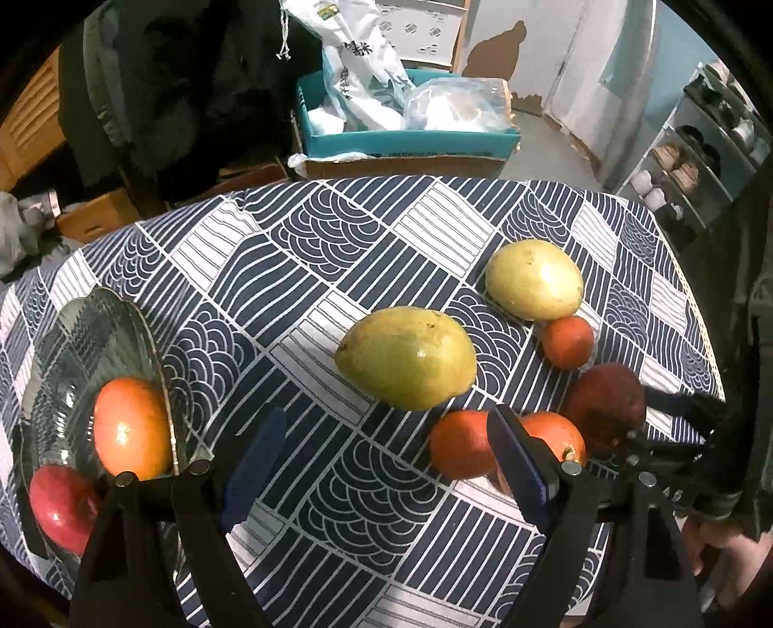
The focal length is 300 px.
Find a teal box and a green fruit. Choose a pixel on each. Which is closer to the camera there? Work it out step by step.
Teal box: at (411, 140), depth: about 35.9 cm
Green fruit: at (408, 358), depth: about 14.3 cm
Comparison: 14.3 < 35.9
Answer: green fruit
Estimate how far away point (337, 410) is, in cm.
17.7
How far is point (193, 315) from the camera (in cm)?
18.3
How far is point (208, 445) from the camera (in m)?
0.145
